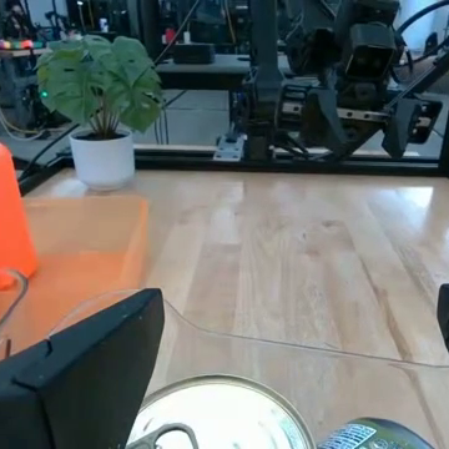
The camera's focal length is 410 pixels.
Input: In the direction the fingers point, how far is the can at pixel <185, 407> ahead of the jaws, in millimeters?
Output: 126mm.
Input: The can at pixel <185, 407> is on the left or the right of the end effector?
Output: Left.
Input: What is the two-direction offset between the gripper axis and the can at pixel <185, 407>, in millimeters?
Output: Left by 64mm / down by 159mm.
